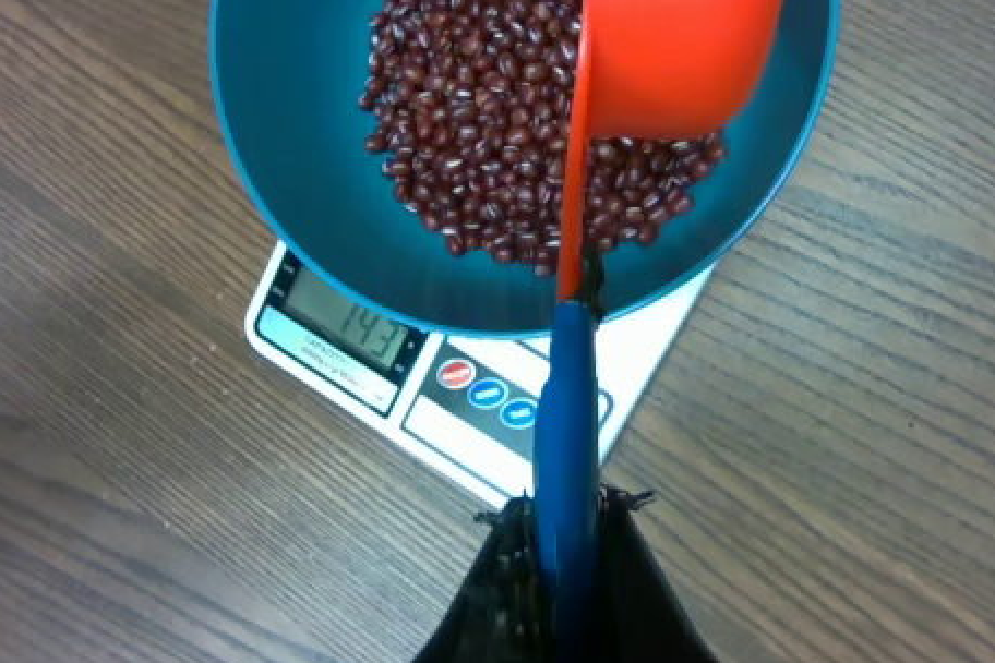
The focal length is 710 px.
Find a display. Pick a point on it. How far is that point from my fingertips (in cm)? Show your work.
Where the fingertips would meet: at (584, 538), depth ≈ 9.5 cm
Display: at (380, 336), depth ≈ 27.4 cm
Ahead = object depth - fingertip depth = 27.4 - 9.5 = 17.9 cm
Right of the fingertips ≈ -7.9 cm
Down from the fingertips ≈ -1.2 cm
Distance = √(ahead² + right² + down²) = √(17.9² + (-7.9)² + (-1.2)²) = 19.6 cm
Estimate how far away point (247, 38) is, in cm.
20.1
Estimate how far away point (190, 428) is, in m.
0.30
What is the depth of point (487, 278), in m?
0.21
